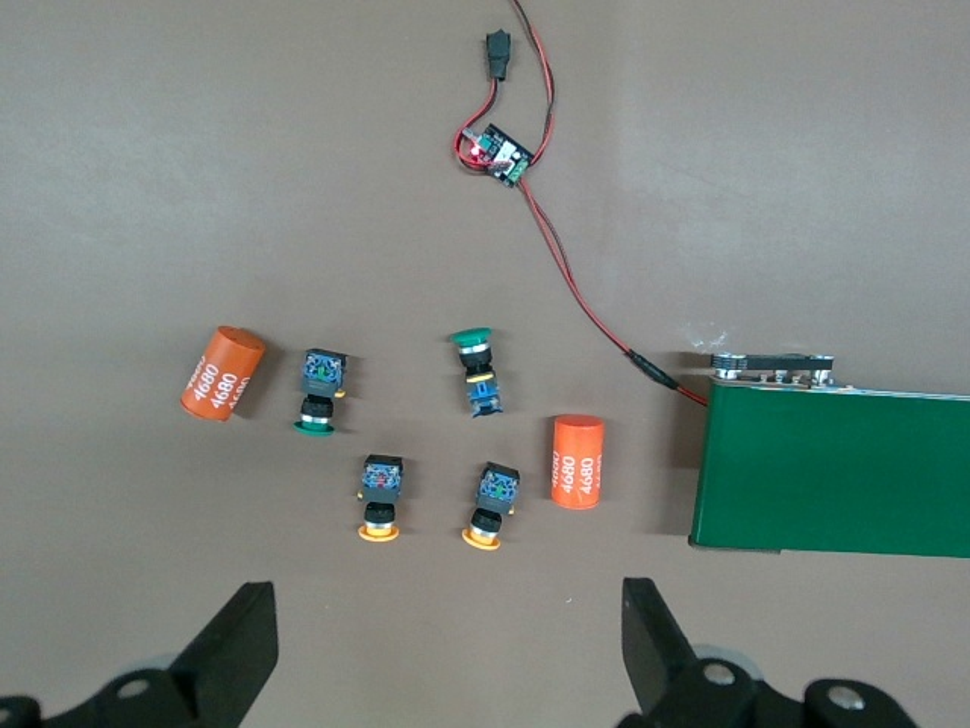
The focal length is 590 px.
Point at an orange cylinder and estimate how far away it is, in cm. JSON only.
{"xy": [234, 352], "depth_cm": 52.0}
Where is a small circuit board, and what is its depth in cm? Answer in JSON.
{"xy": [506, 158], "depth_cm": 52.3}
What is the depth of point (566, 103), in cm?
52.5
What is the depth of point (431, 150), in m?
0.531
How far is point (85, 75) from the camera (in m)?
0.514
